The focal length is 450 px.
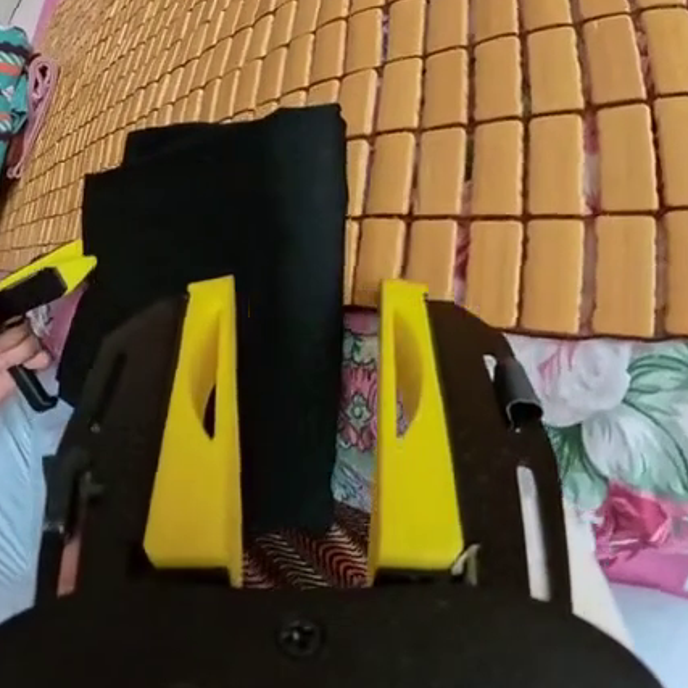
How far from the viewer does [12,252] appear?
836 millimetres

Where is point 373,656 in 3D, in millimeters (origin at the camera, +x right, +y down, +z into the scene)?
(4, 38, 48)

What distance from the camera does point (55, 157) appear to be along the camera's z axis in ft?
2.301

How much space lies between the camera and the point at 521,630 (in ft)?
0.165

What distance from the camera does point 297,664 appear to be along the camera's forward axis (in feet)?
0.153

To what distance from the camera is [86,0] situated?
0.801 metres

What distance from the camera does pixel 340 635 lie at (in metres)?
0.049

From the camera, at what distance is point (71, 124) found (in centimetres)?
66.7

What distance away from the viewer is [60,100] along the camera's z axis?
74.4 centimetres

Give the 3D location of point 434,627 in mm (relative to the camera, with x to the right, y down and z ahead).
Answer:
(12, 36, 51)

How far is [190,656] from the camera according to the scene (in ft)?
0.149

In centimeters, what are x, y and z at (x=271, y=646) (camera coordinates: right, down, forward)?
(-0.8, 3.7, 4.8)
